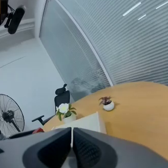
For this image, determine the depth of the spot at pixel (81, 75). No need to be exact.
approx. 1180 millimeters
Camera-to-spot at pixel (8, 83) range? No need to be exact.
approx. 1182 millimeters
need distance the standing fan at (6, 114) to the white wall at (6, 76)
No need to be exact.
approx. 857 millimeters
depth of the standing fan at (6, 114)
No need to be exact.
approx. 818 millimeters
What is the distance between the camera and the white wall at (6, 76)? No need to be exact.
approx. 1175 millimeters
If I'm looking through this camera, how far away is the spot at pixel (139, 51)? No need to be exact.
approx. 526 millimeters
How much distance separates the camera from the spot at pixel (68, 57)? No need to be exact.
approx. 1173 millimeters
Which is nearer to us in this shot, the spot at pixel (120, 84) or the spot at pixel (53, 48)?
the spot at pixel (120, 84)
